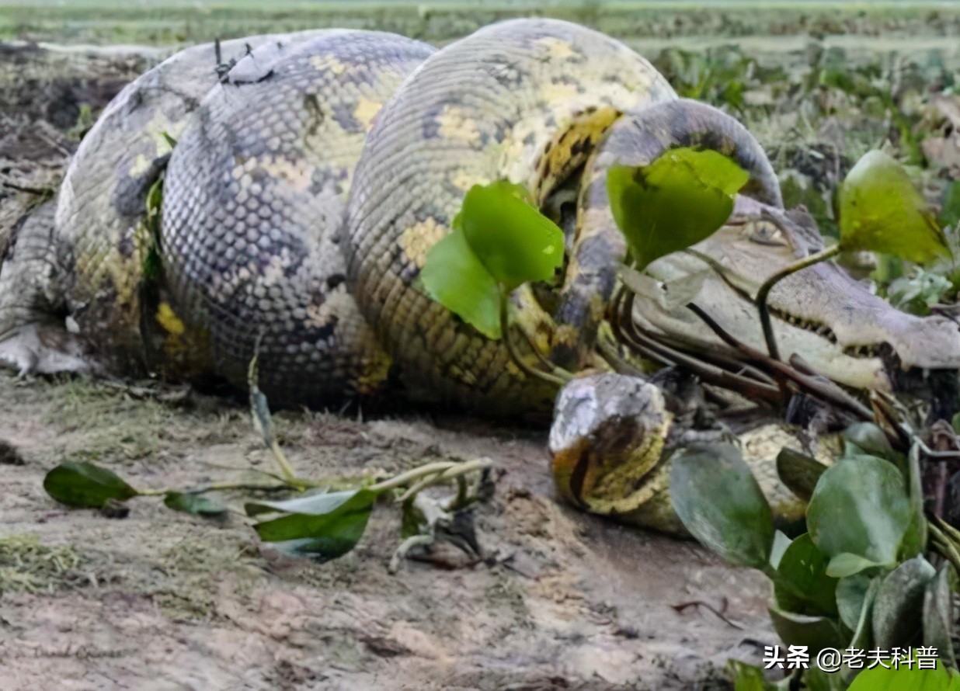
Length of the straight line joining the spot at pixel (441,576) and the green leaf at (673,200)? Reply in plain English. About 0.34 m apart.
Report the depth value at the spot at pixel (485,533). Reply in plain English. Looks like 1.34 m.
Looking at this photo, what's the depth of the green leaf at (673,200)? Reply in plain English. Approximately 1.12 m.
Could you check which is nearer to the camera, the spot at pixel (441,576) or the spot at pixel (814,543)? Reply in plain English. The spot at pixel (814,543) sits closer.
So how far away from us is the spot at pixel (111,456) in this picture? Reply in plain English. It's roughly 1.50 m from the lens.
